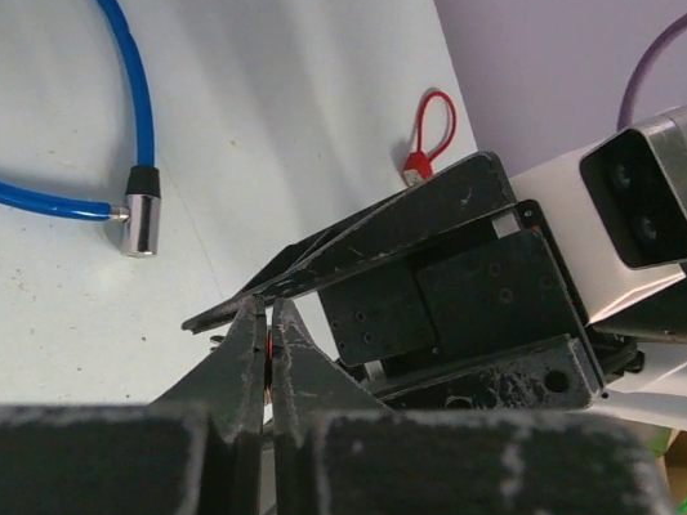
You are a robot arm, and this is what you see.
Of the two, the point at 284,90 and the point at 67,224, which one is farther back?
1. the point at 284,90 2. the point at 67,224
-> 1
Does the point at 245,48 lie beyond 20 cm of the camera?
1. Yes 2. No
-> 1
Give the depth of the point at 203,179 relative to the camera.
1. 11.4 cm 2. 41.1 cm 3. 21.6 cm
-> 2
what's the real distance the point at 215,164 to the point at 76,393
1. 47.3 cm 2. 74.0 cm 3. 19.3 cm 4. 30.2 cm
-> 3
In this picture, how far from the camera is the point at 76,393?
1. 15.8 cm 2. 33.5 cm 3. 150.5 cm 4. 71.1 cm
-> 2
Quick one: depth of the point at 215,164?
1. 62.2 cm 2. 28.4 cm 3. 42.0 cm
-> 3
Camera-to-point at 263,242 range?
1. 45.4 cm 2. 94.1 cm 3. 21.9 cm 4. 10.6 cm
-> 1
